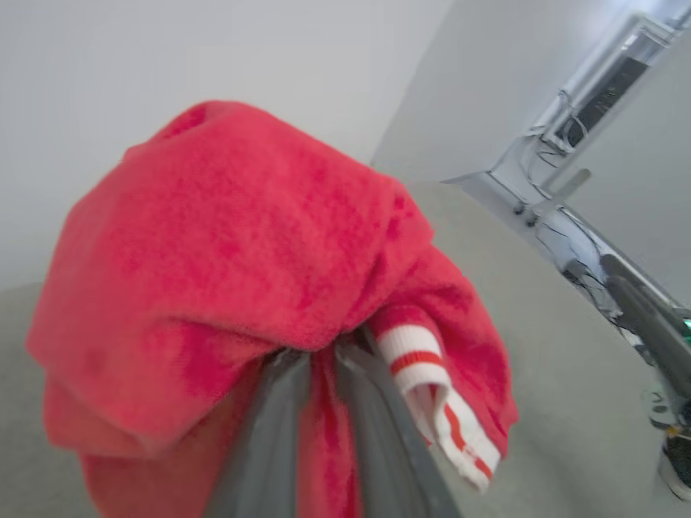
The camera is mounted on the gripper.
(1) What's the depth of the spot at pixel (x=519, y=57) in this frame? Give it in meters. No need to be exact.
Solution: 0.67 m
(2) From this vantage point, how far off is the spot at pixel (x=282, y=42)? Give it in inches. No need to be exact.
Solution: 14 in
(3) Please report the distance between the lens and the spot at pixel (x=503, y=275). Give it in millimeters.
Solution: 519 mm
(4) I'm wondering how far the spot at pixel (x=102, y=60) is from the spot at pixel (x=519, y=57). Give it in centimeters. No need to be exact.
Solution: 69 cm
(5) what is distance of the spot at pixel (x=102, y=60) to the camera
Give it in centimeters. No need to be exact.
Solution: 28 cm
